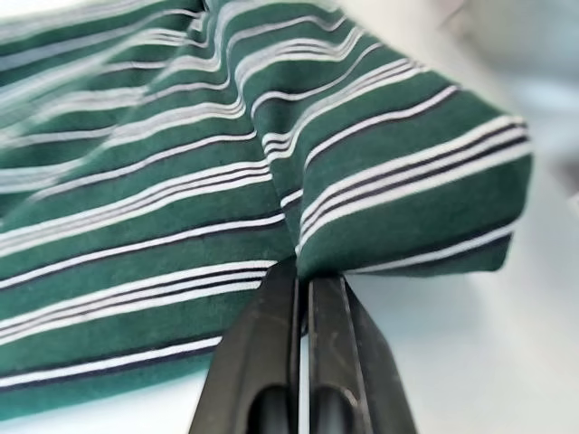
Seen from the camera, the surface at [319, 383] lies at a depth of 2.1 inches.
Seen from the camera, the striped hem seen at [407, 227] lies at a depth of 3.0 inches.
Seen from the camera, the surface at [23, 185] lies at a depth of 5.0 inches.
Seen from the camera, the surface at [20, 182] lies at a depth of 5.1 inches.
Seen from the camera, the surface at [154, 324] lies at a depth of 3.9 inches.
